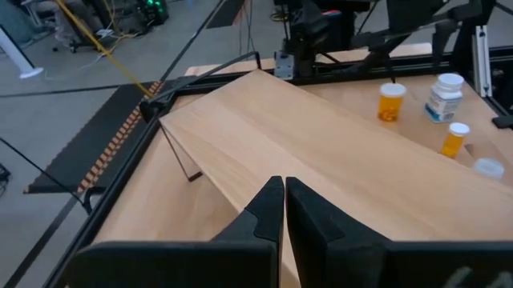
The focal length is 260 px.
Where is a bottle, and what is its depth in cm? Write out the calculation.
Location: (446, 97)
Edges: (436, 121), (454, 73)
Size in pixels = sqrt((454 - 436)^2 + (121 - 73)^2) = 51 px
Actual size ≈ 9.0 cm
Distance = focal length * actual size / size in pixels = 260 * 9.0 / 51 = 45.9 cm
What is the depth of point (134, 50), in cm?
362.4
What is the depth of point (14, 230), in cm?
157.8
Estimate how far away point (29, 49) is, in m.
4.338
